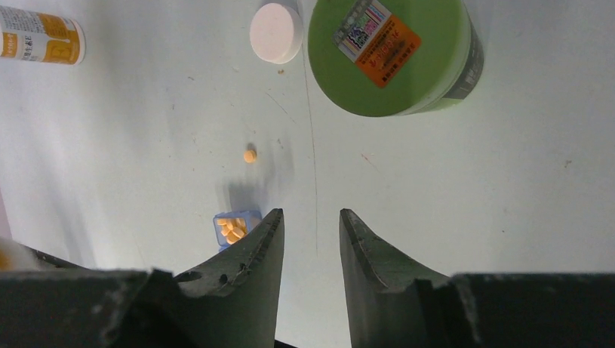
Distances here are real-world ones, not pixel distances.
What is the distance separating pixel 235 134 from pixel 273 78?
0.202 ft

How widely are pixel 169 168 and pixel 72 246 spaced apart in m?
0.293

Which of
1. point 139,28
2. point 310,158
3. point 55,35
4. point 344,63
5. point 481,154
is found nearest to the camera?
point 344,63

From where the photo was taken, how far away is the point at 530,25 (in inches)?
6.33

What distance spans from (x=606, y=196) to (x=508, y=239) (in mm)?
50

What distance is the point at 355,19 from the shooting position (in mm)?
101

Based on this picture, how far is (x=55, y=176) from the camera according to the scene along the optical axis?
0.476 metres

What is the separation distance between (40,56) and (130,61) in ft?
0.327

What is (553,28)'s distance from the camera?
0.157m

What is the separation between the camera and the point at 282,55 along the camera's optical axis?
0.759 feet

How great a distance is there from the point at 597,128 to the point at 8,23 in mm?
471

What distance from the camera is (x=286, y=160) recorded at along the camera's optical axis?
0.838ft

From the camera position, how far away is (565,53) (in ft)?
0.511

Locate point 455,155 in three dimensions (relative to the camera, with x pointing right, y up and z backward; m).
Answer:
(0.088, 0.011, -0.191)

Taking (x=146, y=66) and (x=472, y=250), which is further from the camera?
(x=146, y=66)

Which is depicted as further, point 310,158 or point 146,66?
point 146,66

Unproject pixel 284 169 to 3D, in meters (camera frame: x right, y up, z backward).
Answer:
(-0.018, 0.004, -0.258)

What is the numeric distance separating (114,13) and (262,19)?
201 millimetres

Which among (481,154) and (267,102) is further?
(267,102)

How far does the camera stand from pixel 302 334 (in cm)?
28.2

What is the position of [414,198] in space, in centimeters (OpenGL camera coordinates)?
(6.9, -1.6, -20.8)

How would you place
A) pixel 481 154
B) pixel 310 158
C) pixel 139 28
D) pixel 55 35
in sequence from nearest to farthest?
pixel 481 154 < pixel 310 158 < pixel 139 28 < pixel 55 35

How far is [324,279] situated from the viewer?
25.8 centimetres
